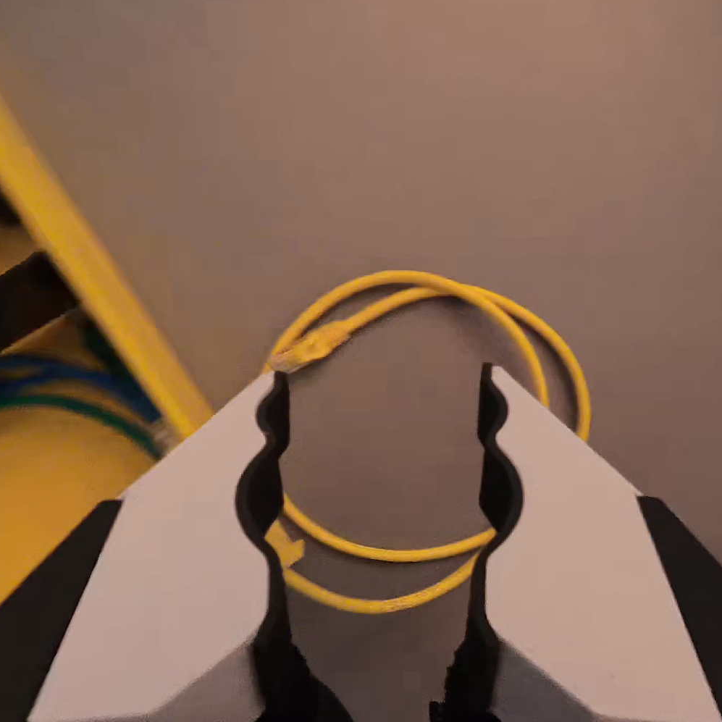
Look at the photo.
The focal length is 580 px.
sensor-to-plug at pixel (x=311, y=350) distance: 28.4cm
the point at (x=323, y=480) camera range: 29.8cm
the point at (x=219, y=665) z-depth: 6.5cm
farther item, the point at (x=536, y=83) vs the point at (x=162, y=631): The point at (x=536, y=83)
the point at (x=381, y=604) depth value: 26.4cm
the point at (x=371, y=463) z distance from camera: 29.9cm
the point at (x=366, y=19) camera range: 29.5cm
